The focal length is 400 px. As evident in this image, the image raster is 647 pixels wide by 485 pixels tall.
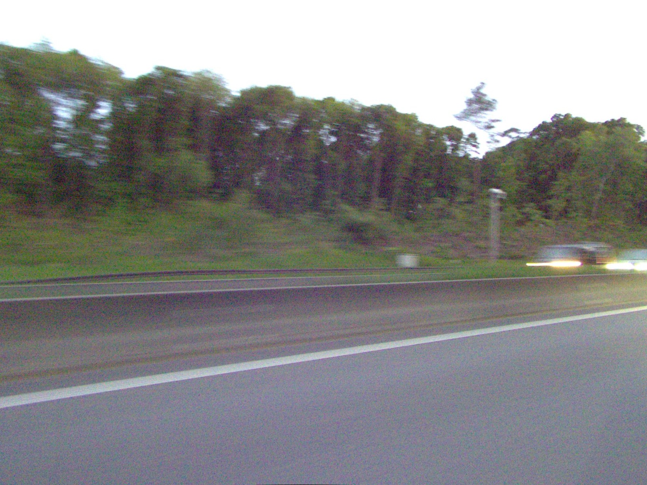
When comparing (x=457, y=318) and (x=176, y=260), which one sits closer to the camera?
(x=457, y=318)

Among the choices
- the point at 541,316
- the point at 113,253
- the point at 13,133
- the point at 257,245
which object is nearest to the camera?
the point at 541,316

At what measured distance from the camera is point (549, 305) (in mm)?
9935

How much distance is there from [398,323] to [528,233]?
6196 centimetres

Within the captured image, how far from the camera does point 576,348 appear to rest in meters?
6.34

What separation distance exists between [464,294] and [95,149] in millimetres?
56360

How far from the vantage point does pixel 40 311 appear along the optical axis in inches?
170

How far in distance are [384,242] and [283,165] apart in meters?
34.3

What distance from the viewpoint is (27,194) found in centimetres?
5172

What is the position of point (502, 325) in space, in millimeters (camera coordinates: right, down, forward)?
(3549, 1583, 8101)

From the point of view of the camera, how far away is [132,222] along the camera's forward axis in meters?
52.3

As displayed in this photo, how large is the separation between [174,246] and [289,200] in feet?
126

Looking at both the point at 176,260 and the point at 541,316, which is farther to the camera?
the point at 176,260

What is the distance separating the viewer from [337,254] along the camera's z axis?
34.9 metres

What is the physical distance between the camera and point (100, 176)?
52775 mm

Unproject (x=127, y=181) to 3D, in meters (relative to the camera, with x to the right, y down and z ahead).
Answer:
(-29.88, -8.95, 59.12)

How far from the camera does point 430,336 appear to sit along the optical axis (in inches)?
270

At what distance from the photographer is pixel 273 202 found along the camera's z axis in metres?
68.2

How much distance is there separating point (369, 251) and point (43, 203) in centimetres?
4039

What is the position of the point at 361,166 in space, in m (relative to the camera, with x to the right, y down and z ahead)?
(7.35, -14.28, 78.50)

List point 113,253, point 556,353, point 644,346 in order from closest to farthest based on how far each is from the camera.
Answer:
point 556,353 → point 644,346 → point 113,253

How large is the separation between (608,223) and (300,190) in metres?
57.6

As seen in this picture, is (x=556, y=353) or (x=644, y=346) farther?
(x=644, y=346)
